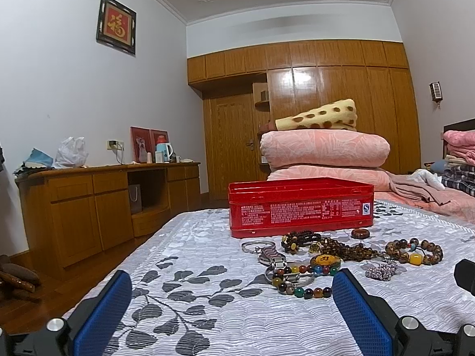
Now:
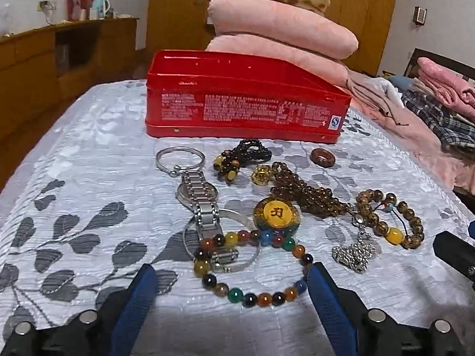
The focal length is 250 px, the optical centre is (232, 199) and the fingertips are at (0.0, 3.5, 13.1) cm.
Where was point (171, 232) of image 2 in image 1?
[257, 274]
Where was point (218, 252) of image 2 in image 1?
[287, 275]
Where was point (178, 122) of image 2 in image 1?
[254, 226]
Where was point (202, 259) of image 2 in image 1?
[277, 277]
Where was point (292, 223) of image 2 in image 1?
[335, 262]
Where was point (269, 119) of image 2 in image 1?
[317, 217]
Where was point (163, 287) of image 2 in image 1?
[253, 294]
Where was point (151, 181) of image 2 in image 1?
[240, 256]
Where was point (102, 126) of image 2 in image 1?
[197, 233]
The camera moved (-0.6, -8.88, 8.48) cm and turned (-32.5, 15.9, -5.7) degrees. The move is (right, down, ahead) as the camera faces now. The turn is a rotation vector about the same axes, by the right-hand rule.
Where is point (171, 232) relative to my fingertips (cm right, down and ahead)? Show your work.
In image 1: (257, 274)
Lens distortion: small
Without the rotation = (257, 274) rotated by (32.5, -15.9, 5.7) degrees = (185, 126)
Disparity in y = 126 - 232 = -106 px
Pixels from centre = 126 - 199 = -73 px
Depth = (focal length * move down - pixels from centre * move ahead) / disparity = (250 * (-8.88) - (-73) * 8.48) / (-106) = (-2220 - (-619.04)) / (-106) = -1600.96 / (-106) = 15.1 cm
Right of the camera ≈ -3.8 cm
Down from the camera ≈ 2.1 cm
Offset = (right, down, depth) - fingertips = (-3.8, 2.1, 15.1) - (0.0, 3.5, 13.1) = (-3.8, -1.4, 2.0) cm
If I closed now, would that point be between the fingertips? no
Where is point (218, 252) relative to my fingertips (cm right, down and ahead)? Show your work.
In image 1: (287, 275)
Lens distortion: small
Without the rotation = (287, 275) rotated by (32.5, -15.9, 5.7) degrees = (214, 130)
Disparity in y = 130 - 252 = -122 px
Pixels from centre = 130 - 199 = -69 px
Depth = (focal length * move down - pixels from centre * move ahead) / disparity = (250 * (-8.88) - (-69) * 8.48) / (-122) = (-2220 - (-585.12)) / (-122) = -1634.88 / (-122) = 13.4 cm
Right of the camera = (x - centre x) * depth / focal length = (218 - 232) * 13.4 / 250 = -0.8 cm
Down from the camera = (y - centre y) * depth / focal length = (252 - 199) * 13.4 / 250 = 2.8 cm
Offset = (right, down, depth) - fingertips = (-0.8, 2.8, 13.4) - (0.0, 3.5, 13.1) = (-0.8, -0.7, 0.3) cm
If I closed now, would that point be between the fingertips? maybe
